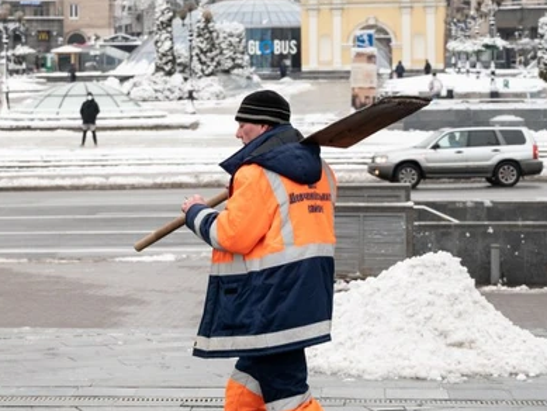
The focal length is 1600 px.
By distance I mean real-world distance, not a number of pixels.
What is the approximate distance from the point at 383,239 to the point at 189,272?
97.9 inches

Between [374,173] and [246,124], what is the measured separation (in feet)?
88.3

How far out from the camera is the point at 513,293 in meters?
16.5

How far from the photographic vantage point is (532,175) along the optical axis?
34.7 m

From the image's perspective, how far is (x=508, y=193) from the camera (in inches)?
1253

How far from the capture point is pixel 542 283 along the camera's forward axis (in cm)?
1696

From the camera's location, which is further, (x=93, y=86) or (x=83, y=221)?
(x=93, y=86)

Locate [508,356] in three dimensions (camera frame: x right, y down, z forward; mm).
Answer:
(1605, 1035, 11021)

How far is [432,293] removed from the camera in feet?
36.6

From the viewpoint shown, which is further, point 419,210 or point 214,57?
point 214,57

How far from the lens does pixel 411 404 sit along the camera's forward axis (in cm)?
982

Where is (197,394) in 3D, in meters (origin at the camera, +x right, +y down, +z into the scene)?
(-0.49, 1.21, 10.21)

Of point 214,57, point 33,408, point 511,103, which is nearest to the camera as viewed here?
point 33,408

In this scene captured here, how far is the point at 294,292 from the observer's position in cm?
677

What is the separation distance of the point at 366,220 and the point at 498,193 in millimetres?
14934

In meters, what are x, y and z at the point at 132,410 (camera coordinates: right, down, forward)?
(-0.85, 1.24, 9.68)

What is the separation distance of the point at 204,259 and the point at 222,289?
1297 centimetres

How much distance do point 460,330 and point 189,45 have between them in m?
66.8

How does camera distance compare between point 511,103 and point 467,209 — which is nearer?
point 467,209

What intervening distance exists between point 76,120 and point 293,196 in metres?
45.2

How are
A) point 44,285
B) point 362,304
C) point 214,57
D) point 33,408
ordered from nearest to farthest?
point 33,408 → point 362,304 → point 44,285 → point 214,57

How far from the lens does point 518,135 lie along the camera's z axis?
112 feet

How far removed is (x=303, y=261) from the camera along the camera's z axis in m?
6.79
